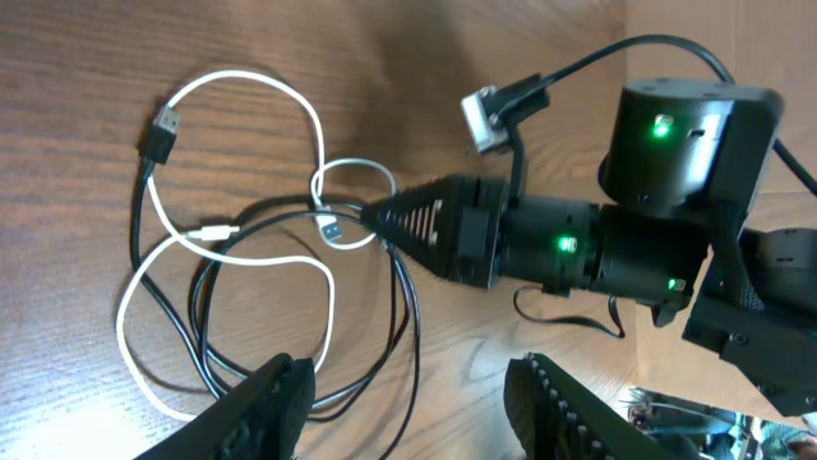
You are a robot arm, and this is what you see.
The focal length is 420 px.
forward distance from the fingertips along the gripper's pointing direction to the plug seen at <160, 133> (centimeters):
18
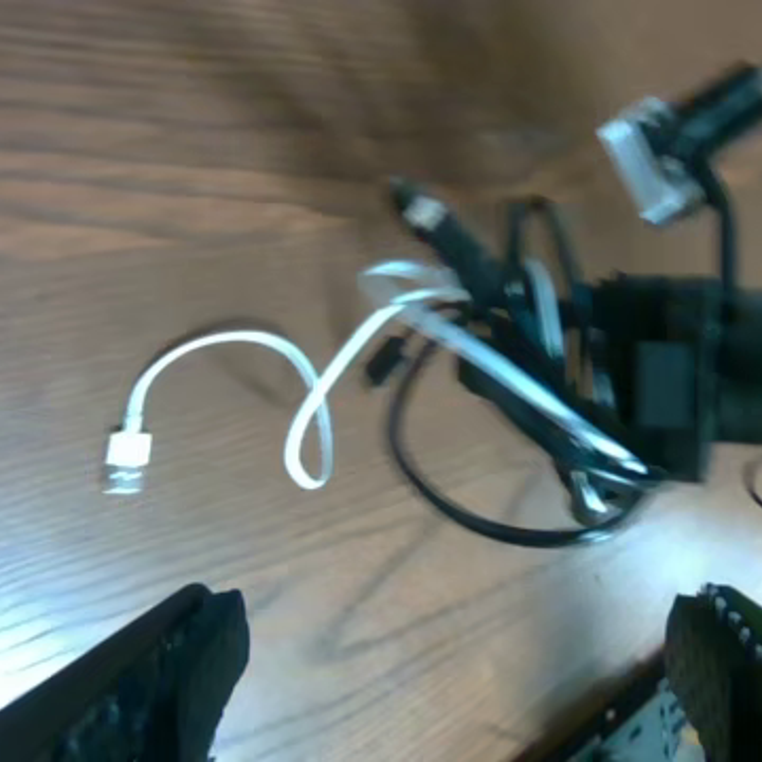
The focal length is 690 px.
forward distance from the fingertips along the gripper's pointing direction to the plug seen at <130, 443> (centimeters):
19
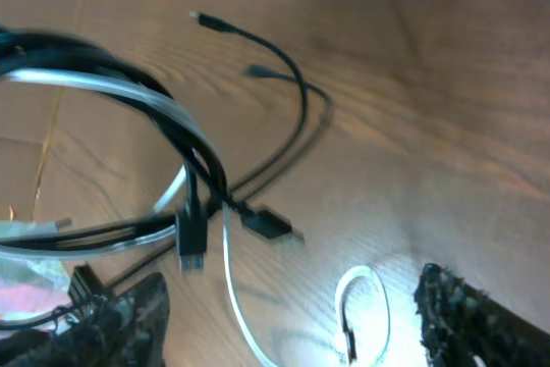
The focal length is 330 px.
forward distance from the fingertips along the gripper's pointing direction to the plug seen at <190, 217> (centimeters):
8
